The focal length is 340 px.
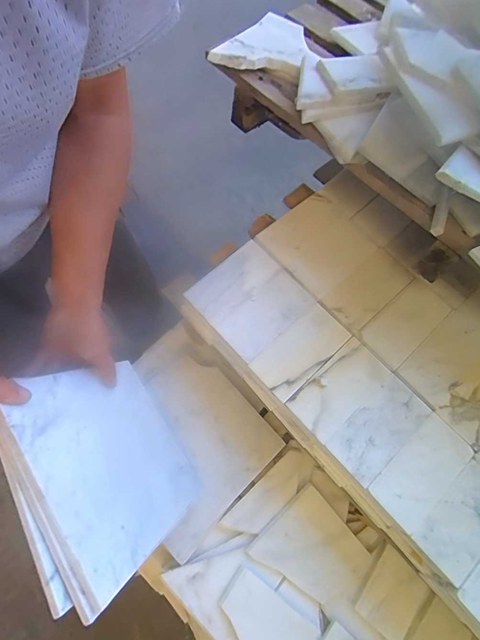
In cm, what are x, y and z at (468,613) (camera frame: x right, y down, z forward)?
(28.3, 36.3, 42.0)

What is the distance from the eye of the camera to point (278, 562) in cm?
51.8

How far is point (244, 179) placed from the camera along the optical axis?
1744 mm

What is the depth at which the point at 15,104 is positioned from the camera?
0.724 feet

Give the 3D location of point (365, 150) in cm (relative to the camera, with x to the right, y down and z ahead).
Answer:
(16.9, -22.8, 45.8)

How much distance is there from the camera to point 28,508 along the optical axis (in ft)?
1.07

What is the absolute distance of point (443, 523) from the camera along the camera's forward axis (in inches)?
17.44

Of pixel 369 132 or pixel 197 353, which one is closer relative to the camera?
pixel 369 132

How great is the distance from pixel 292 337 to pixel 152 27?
0.39 metres

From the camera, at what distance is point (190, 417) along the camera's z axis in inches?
22.98

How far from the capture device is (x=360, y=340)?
523 millimetres

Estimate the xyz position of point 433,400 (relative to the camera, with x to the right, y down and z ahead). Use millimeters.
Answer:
(284, 118, 498)

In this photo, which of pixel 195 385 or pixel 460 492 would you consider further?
pixel 195 385

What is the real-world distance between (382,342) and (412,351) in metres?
0.05

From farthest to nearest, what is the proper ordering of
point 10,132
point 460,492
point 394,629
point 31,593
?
point 31,593
point 394,629
point 460,492
point 10,132

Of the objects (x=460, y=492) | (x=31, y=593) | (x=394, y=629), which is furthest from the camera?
(x=31, y=593)

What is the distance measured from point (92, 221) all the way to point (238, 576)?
0.54 metres

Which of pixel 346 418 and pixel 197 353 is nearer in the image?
pixel 346 418

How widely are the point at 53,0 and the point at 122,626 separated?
4.459ft

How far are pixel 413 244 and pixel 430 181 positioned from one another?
95mm

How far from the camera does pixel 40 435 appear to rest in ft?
1.19

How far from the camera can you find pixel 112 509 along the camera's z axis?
0.38 m

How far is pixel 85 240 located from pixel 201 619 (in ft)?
1.78
